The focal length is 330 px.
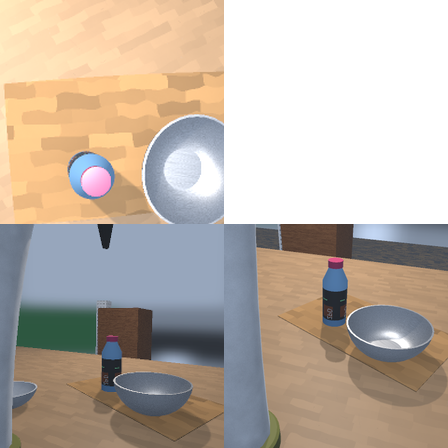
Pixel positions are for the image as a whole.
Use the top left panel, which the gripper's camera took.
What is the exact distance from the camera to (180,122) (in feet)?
1.477

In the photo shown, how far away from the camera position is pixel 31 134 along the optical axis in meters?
0.453

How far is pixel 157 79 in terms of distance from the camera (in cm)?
48.8

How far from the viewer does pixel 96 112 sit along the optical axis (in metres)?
0.470
